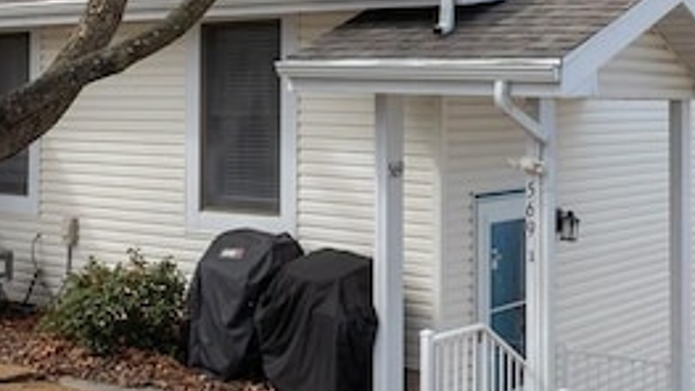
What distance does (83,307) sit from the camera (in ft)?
27.4

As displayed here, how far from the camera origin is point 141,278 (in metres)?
8.45

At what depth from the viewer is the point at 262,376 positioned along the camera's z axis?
25.2ft

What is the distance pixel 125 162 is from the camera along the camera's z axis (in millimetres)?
9064

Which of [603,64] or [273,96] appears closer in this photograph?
[603,64]

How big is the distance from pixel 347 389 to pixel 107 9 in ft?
10.5

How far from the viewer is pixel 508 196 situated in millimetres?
7746

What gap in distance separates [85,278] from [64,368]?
2.63 feet

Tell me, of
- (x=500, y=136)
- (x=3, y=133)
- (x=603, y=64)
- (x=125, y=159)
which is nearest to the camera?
(x=3, y=133)

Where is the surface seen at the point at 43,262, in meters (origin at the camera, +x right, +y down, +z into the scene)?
(-2.79, 0.61, 9.84)

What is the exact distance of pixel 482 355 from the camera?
245 inches

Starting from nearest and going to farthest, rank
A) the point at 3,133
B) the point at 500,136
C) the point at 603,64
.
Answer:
the point at 3,133
the point at 603,64
the point at 500,136

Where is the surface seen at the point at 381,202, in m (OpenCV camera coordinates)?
(0.23, 0.04, 6.94)

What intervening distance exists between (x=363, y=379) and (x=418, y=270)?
0.82 m

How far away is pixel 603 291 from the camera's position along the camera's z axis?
8790mm

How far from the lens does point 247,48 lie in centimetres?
817

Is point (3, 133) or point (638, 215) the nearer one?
point (3, 133)

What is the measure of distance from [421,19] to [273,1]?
123cm

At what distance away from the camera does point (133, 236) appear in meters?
9.09

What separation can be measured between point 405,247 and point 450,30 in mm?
1668

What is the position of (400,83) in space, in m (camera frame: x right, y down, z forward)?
(0.32, -0.68, 6.28)

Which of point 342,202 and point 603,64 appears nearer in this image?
point 603,64

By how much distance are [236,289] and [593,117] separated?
330cm
